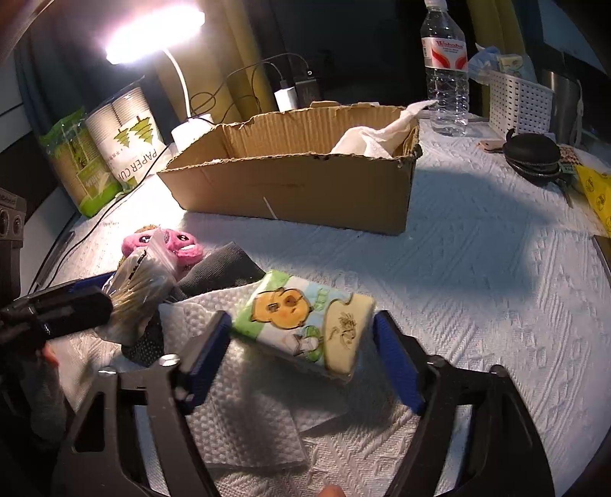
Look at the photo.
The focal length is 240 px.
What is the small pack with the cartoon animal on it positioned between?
It is between the two jaws of the gripper.
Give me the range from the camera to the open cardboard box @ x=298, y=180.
Approximately 15.9 centimetres.
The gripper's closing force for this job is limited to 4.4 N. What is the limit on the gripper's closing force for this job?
4.4 N
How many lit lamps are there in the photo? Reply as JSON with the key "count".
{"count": 1}
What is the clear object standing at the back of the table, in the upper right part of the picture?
A plastic water bottle
